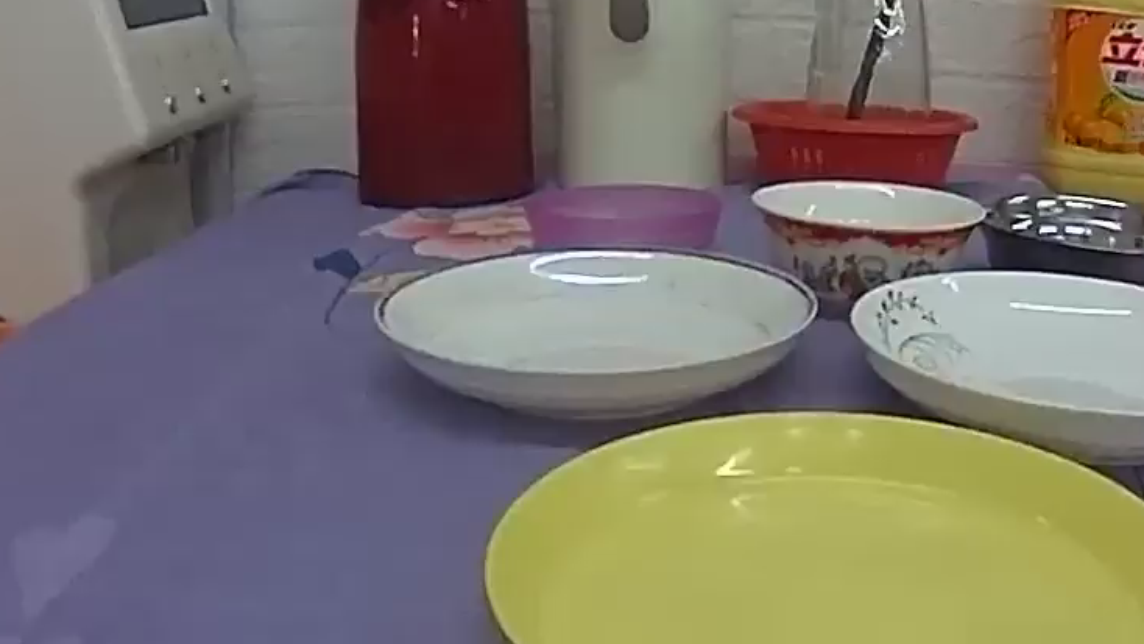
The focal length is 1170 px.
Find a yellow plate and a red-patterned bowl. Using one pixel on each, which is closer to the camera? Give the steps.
Yellow plate: pixel (847, 608), depth ≈ 29.3 cm
Red-patterned bowl: pixel (867, 242), depth ≈ 50.2 cm
Depths: 29.3 < 50.2
Closer: yellow plate
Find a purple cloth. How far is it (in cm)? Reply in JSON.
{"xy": [169, 523], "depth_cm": 32.8}
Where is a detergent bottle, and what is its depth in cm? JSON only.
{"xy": [1135, 63], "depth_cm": 83.2}
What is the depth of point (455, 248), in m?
0.652
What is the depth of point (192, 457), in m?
0.375
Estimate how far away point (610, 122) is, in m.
0.813
